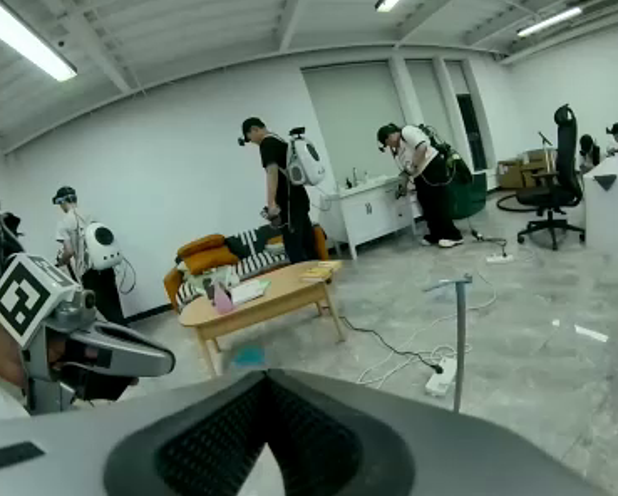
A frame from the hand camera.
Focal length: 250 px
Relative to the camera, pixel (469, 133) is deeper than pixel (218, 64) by 1.7 metres.
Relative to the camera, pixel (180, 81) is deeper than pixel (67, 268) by 0.4 metres.
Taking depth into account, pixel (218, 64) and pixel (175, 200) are 1.7 metres apart.
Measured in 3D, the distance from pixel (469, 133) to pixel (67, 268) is 6.2 metres.
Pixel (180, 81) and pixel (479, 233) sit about 3.7 metres from each other.
